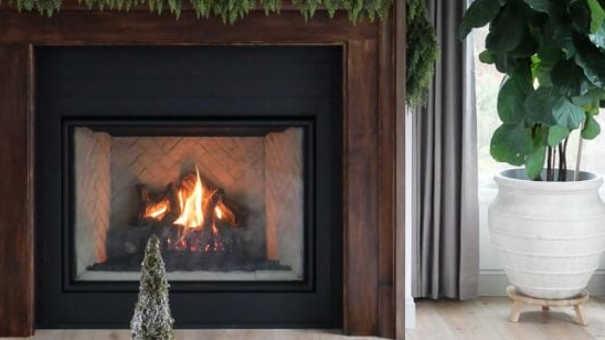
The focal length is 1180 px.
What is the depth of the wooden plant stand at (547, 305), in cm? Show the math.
Endpoints: (506, 294), (588, 299)
True size ≈ 34.1 cm
Apparent size = √((588 - 506)² + (299 - 294)²) = 82 px
Distance from the camera = focal length · true size / apparent size = 1180 · 34.1 / 82 = 490.7 cm
